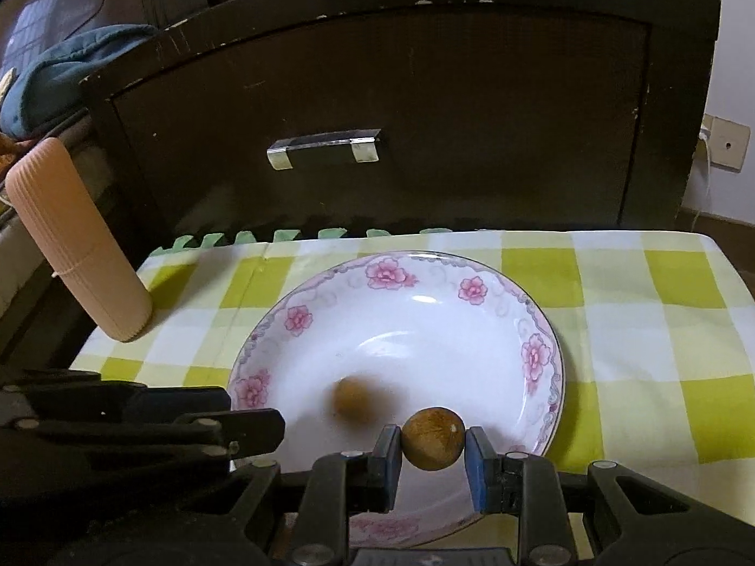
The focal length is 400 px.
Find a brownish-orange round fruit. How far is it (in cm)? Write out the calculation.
Position in the image: (431, 438)
Edge pixels: (433, 408), (433, 470)
Apparent size = 470 − 408 = 62 px
True size ≈ 2.2 cm
Distance from the camera = focal length × true size ÷ apparent size = 400 × 2.2 ÷ 62 = 14.2 cm
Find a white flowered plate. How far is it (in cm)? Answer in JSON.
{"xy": [437, 329], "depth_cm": 24.9}
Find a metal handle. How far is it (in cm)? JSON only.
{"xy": [353, 145], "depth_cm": 25.7}
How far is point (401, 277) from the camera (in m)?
0.262
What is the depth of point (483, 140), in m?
0.257
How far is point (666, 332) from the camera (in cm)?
23.1
